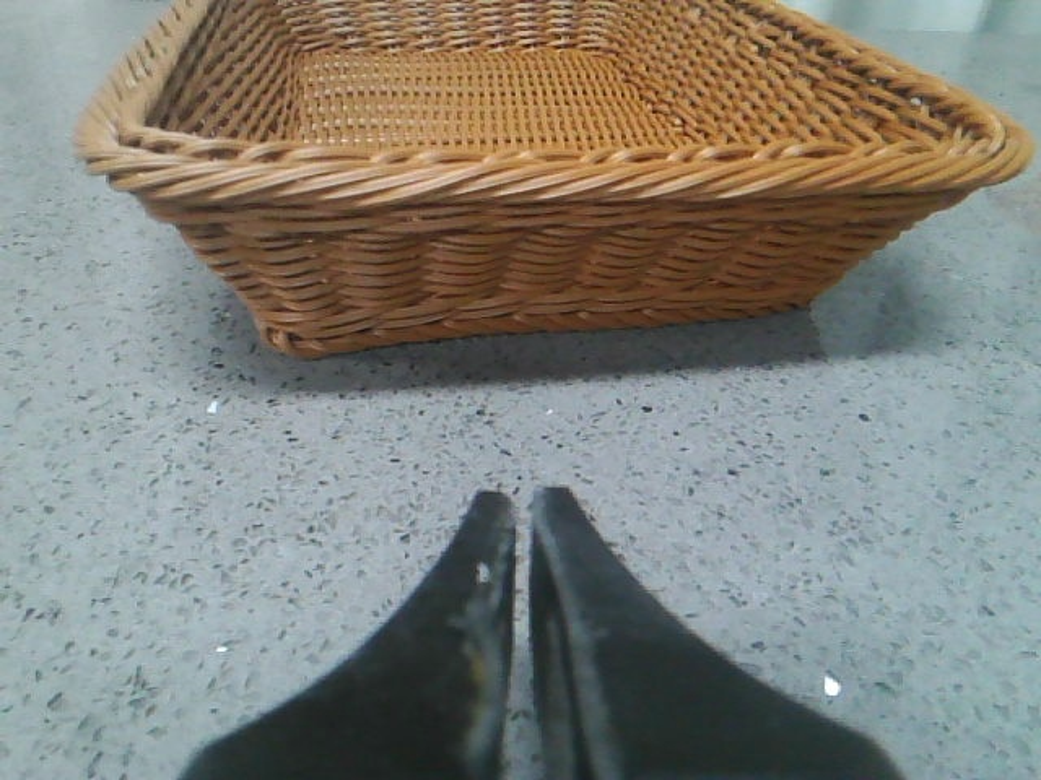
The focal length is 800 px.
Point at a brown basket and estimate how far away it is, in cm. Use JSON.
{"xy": [539, 181], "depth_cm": 17.5}
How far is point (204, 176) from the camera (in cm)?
16.1
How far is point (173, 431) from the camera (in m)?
0.195
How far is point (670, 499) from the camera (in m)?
0.185
